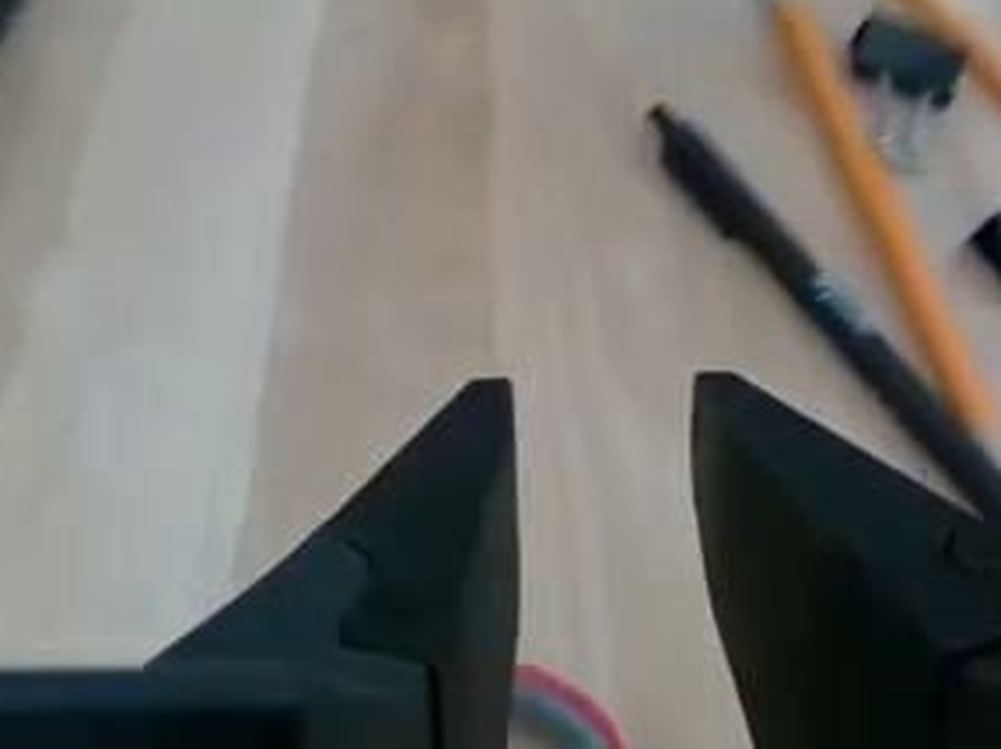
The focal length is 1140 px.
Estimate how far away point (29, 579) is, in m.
0.186
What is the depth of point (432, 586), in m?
0.067
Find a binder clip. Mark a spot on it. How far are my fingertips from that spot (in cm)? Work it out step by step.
Where the fingertips would meet: pixel (593, 411), depth ≈ 11.0 cm
Binder clip: pixel (904, 61), depth ≈ 33.9 cm
Ahead = object depth - fingertip depth = 33.9 - 11.0 = 22.9 cm
Right of the fingertips ≈ 11.5 cm
Down from the fingertips ≈ -6.5 cm
Distance = sqrt(ahead^2 + right^2 + down^2) = sqrt(22.9^2 + 11.5^2 + (-6.5)^2) = 26.4 cm
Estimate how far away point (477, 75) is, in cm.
29.7
